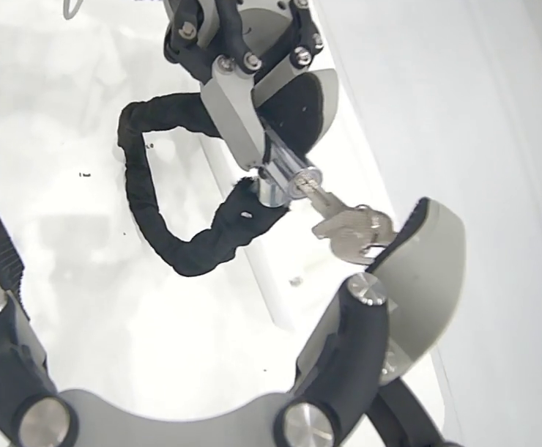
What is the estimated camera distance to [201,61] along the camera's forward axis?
0.160 m

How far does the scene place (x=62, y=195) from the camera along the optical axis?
1.098ft

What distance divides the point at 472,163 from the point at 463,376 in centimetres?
87.2

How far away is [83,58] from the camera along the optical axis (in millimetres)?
343

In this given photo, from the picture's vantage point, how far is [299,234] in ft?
1.471

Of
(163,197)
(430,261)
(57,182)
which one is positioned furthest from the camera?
(163,197)

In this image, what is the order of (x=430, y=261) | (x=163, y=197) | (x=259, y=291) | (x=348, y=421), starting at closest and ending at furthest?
(x=348, y=421) → (x=430, y=261) → (x=163, y=197) → (x=259, y=291)

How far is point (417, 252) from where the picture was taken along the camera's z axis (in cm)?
9.3

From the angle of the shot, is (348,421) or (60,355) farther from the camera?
(60,355)

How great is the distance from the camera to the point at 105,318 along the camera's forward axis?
35.7cm

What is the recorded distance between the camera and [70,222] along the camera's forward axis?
0.339m

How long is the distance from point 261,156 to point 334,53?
1319 mm

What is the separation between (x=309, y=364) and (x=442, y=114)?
5.740 ft

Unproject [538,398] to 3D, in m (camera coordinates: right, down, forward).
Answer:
(1.194, 0.781, 1.807)

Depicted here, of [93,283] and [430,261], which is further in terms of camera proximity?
[93,283]

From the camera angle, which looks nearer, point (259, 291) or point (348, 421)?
point (348, 421)

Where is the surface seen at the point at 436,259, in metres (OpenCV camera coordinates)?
(0.039, 0.009, 0.094)

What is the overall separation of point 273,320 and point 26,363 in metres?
0.406

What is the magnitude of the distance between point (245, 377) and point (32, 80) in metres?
0.420

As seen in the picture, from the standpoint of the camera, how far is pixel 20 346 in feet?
0.227

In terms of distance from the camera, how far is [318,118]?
16.8 cm

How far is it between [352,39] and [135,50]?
1208mm

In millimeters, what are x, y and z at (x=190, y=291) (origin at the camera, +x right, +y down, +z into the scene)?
(-94, 80, 407)
